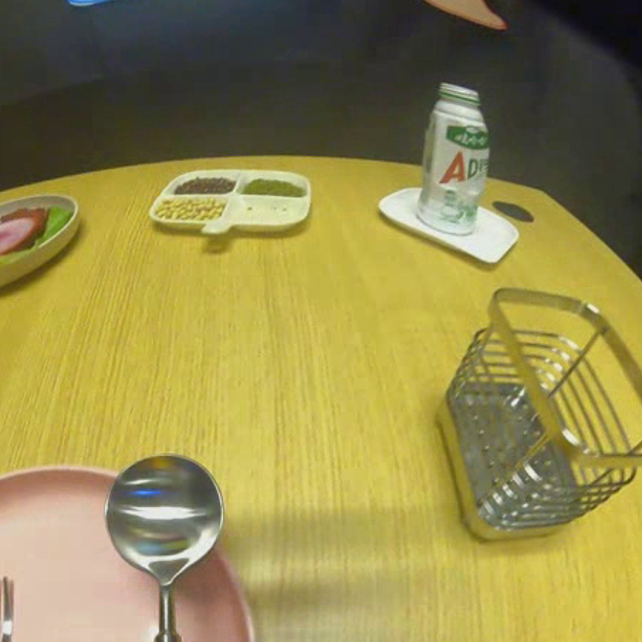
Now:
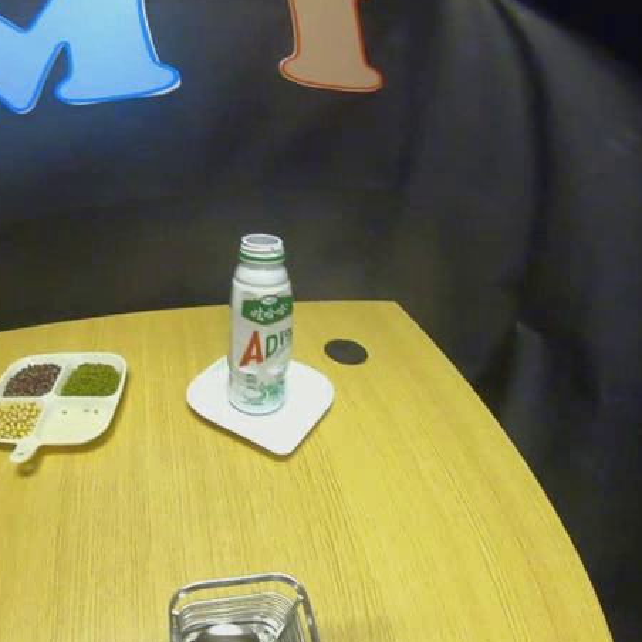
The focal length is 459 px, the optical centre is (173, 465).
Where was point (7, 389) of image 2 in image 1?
[179, 191]
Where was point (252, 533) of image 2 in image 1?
[475, 321]
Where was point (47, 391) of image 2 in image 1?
[227, 191]
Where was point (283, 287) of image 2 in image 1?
[481, 124]
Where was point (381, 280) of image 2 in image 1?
[529, 171]
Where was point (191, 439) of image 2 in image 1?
[391, 240]
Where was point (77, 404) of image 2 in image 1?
[263, 201]
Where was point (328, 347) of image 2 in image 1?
[497, 205]
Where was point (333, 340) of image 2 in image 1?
[499, 201]
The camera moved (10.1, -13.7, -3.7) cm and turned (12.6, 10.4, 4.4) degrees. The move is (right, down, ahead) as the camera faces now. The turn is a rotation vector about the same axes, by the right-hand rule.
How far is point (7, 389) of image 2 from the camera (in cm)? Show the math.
In image 1: (179, 191)
Lens distortion: too large to triangulate
Estimated depth ≈ 50.9 cm
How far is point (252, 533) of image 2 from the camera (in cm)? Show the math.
In image 1: (475, 321)
Lens distortion: too large to triangulate
Estimated depth ≈ 36.9 cm
